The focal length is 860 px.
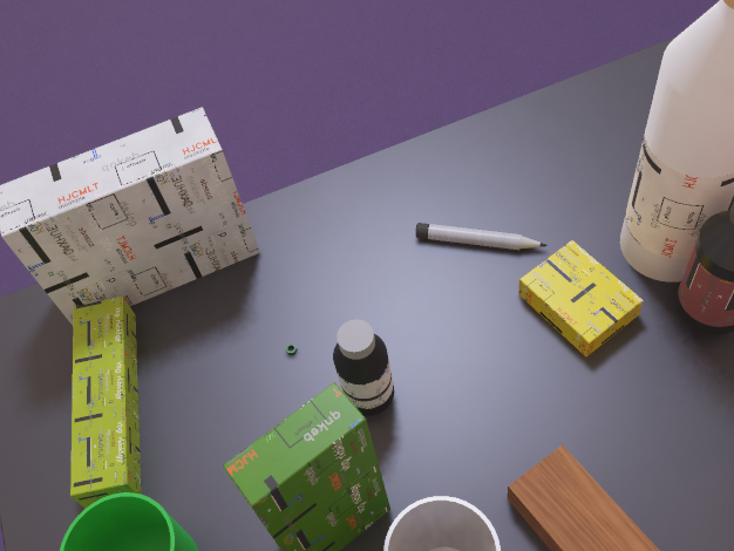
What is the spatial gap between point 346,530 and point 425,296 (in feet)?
0.81

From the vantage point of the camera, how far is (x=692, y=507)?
0.70 metres

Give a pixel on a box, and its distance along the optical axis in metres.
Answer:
(128, 216), 0.766 metres

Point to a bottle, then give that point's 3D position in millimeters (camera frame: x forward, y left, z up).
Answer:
[364,367], at (704, 2, -75)

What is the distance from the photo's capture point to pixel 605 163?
898 mm

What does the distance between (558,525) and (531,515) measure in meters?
0.02

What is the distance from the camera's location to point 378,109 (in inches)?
89.11

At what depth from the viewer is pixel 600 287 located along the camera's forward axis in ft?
2.58

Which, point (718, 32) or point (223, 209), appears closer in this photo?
point (718, 32)

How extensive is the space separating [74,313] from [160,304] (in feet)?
0.27

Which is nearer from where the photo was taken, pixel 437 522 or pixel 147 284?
pixel 437 522

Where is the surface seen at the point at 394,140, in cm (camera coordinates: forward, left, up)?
(219.9, -7.0, 34.6)

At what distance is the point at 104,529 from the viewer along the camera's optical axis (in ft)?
2.31

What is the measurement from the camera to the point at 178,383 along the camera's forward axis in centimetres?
81.0

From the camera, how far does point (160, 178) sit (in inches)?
29.39

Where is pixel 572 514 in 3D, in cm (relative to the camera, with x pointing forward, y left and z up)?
(67.5, -16.2, -18.7)

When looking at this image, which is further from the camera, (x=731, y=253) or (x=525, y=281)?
(x=525, y=281)

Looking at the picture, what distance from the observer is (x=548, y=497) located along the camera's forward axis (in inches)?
26.93

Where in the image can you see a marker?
[475, 237]

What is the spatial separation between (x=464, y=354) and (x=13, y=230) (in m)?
0.41
